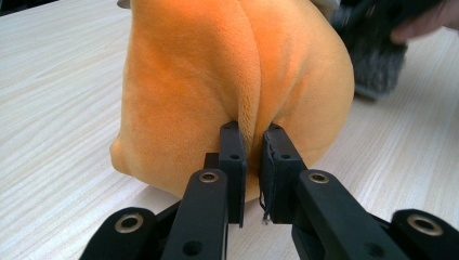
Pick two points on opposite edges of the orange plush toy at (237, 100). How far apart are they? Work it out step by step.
Physical size ~ 11.7 cm
Edge pixels: (122, 100), (352, 100)
Size in the image = 352 - 122 = 230 px
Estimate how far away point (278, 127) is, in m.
0.100
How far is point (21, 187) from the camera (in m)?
0.156
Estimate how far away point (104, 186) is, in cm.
15.8
